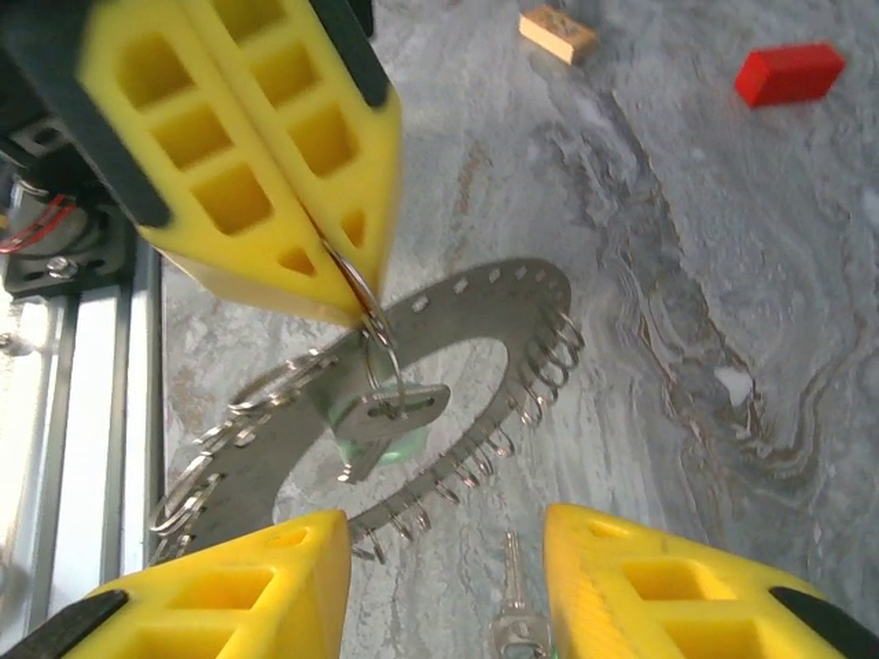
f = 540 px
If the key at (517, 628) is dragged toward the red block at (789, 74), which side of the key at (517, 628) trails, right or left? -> Left.
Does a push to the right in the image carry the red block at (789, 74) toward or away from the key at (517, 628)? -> Away from.
